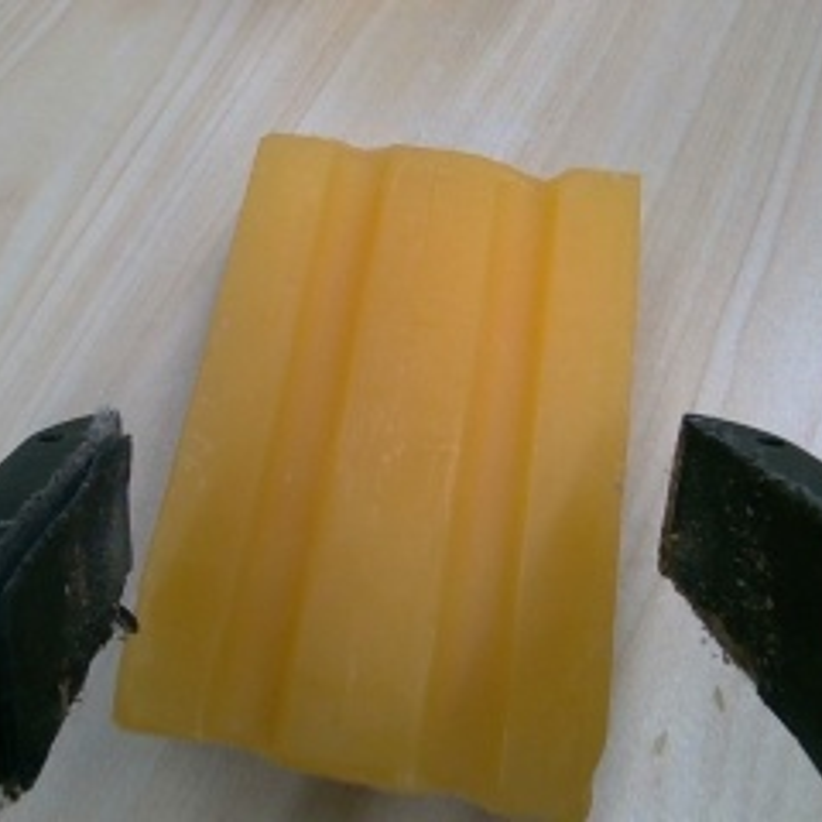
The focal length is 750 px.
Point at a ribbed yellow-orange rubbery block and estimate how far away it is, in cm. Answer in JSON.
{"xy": [371, 642], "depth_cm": 10.9}
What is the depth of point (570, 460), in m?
0.116
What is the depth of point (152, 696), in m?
0.109
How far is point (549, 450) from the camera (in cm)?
11.6
